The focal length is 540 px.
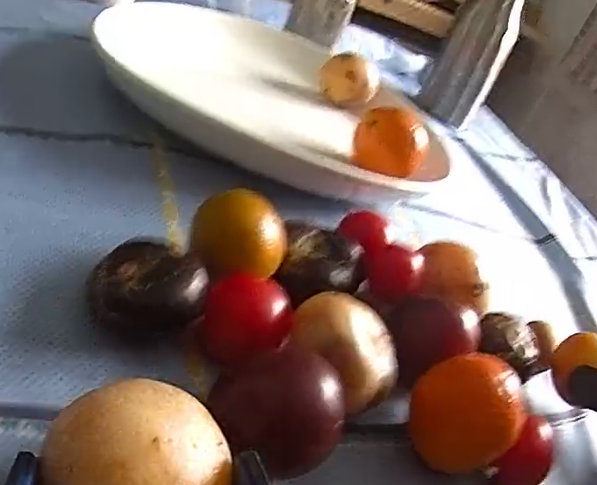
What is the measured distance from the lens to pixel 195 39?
40.9 cm

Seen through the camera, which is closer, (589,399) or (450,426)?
(450,426)

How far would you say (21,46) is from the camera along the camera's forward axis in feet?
1.07

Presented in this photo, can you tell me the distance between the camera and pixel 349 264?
0.23m

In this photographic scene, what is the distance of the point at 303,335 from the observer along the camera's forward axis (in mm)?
173

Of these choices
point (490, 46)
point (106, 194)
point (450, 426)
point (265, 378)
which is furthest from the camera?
point (490, 46)

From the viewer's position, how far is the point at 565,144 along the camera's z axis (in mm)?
1603

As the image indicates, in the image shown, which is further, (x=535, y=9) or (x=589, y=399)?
(x=535, y=9)

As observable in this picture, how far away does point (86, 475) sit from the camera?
0.09 meters

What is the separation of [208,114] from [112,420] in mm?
175

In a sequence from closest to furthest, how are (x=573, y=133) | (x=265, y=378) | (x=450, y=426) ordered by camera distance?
(x=265, y=378), (x=450, y=426), (x=573, y=133)

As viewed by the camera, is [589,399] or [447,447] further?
[589,399]

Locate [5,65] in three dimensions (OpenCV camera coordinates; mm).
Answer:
(-176, -121, 294)

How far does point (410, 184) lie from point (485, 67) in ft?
1.19

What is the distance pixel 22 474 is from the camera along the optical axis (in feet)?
0.29

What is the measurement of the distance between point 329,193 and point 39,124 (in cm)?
15.4

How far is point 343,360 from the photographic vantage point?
169mm

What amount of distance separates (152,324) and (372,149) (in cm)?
20.4

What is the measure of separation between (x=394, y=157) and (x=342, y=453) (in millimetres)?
196

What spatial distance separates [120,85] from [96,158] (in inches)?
2.04

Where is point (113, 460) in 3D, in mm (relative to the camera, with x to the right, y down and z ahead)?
(-35, 42, 94)

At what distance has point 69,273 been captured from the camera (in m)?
0.18

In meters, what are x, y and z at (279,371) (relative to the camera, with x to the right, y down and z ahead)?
(-0.005, 0.035, 0.145)
